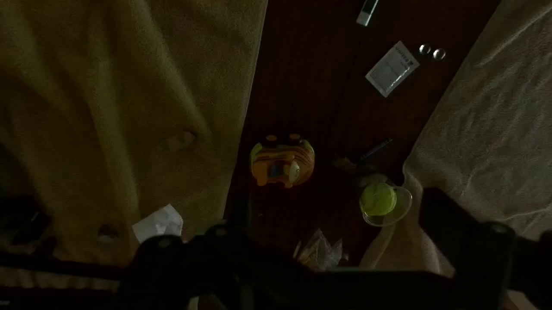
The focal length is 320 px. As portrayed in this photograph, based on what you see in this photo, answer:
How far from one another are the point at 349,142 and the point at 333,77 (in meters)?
0.142

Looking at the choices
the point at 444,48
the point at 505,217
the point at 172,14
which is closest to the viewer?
the point at 172,14

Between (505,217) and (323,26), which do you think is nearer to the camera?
(323,26)

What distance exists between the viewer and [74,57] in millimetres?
454

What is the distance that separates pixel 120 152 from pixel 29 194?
19.1 cm

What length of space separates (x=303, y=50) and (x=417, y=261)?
0.653m

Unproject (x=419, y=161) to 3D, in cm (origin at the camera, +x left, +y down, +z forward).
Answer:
(-30.0, 0.9, 67.2)

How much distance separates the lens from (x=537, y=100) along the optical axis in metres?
0.640

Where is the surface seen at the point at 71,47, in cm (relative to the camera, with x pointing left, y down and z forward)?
(29.2, -15.6, 44.8)

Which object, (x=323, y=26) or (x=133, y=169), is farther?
(x=133, y=169)

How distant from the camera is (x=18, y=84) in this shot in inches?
18.18

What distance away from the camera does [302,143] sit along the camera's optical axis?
1.903ft

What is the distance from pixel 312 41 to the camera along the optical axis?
1.681ft

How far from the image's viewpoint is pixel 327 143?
620mm

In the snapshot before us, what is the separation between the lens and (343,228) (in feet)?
2.474

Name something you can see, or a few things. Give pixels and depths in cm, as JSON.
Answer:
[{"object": "table", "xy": [310, 86], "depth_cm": 55.2}, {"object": "orange toy", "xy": [282, 159], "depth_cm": 56.0}, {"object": "cup", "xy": [404, 201], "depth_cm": 59.7}]

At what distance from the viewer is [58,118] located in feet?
1.620

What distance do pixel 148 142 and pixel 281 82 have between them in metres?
0.248
